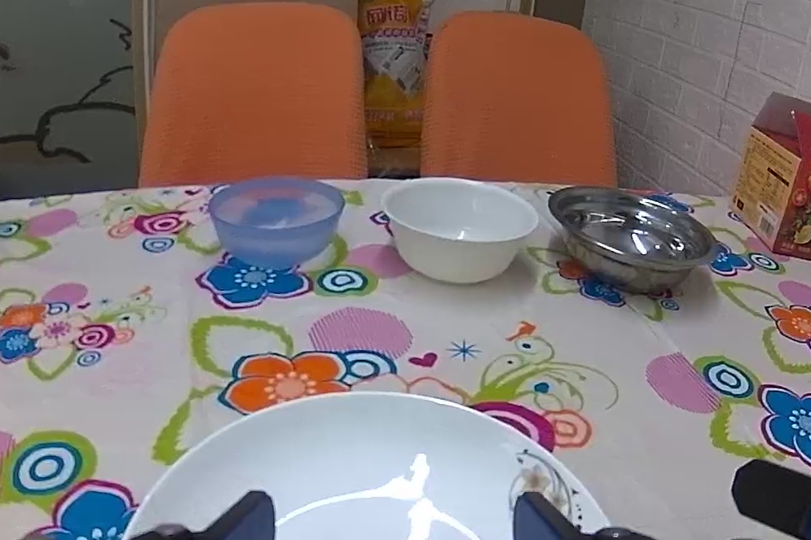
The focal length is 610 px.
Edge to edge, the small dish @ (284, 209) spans nine centimetres.
